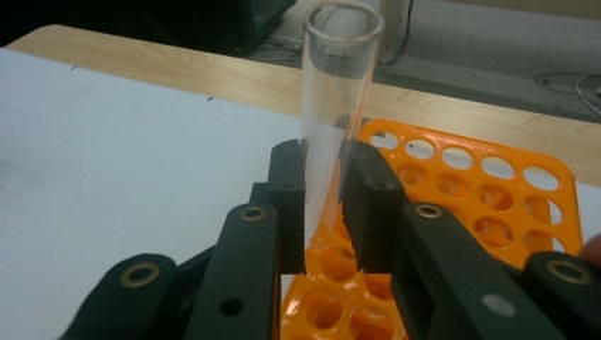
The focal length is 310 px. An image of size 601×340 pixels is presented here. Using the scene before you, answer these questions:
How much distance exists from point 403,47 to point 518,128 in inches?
55.69

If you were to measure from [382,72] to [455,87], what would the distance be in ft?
1.091

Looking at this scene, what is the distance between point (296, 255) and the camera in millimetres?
83

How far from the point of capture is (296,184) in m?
0.079

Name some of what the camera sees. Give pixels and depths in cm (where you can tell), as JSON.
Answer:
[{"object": "orange rack", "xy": [489, 206], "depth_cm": 17.1}, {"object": "clear glass test tube", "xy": [339, 112]}]

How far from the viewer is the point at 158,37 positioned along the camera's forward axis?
4.572ft

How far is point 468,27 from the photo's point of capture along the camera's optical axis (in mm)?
1686

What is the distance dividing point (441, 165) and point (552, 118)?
20.5cm

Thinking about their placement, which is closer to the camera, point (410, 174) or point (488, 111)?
point (410, 174)

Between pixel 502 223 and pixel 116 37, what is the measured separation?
53.5cm

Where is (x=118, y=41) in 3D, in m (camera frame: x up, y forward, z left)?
(0.190, 0.450, 0.267)

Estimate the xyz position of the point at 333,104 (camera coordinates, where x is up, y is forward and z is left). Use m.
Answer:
(0.016, 0.072, -0.008)

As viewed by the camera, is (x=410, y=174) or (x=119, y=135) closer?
(x=410, y=174)

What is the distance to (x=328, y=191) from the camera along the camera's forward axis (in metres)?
0.093

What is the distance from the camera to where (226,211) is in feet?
0.761

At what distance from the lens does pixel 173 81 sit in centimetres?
37.6

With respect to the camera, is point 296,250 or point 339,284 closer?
point 296,250

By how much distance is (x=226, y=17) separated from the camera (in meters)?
1.420
